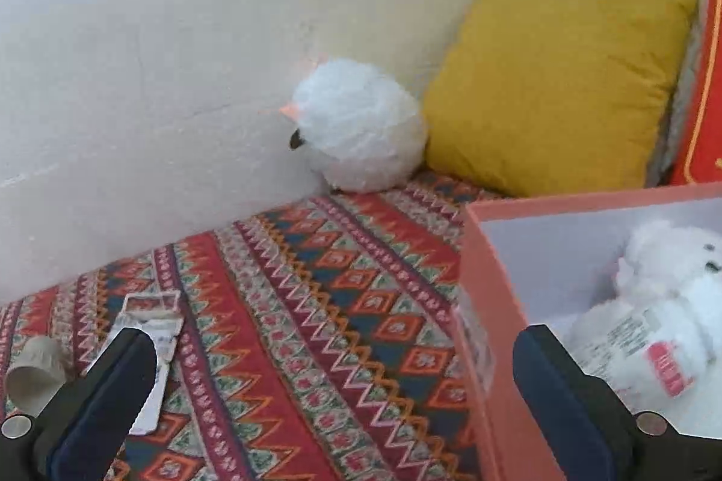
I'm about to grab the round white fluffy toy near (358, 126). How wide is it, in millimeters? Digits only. 189
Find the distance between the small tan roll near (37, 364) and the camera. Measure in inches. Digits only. 11
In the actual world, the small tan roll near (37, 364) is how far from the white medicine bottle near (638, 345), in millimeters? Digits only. 443
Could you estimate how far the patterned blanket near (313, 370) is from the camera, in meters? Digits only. 0.33
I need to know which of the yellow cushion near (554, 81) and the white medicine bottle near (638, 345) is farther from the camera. yellow cushion
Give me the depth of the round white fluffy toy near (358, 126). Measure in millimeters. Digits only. 540
